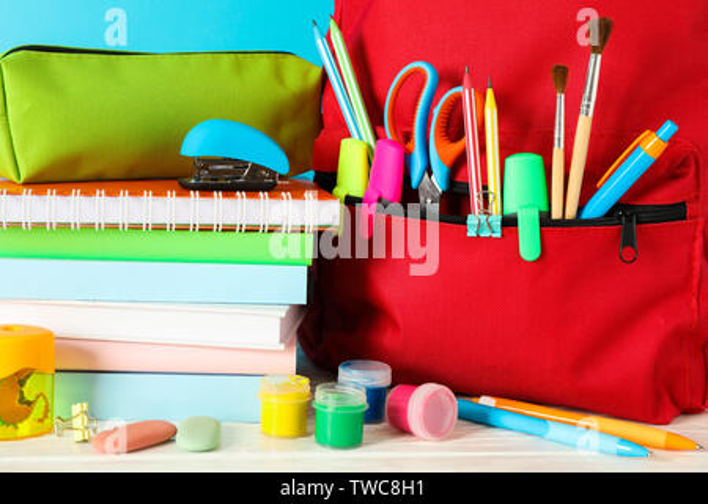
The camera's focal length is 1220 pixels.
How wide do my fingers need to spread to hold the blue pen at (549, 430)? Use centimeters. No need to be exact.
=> Just about 1 cm.
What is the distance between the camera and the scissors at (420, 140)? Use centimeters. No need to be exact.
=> Close to 76 cm.
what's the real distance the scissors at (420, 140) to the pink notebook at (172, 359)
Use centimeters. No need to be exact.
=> It's about 20 cm.
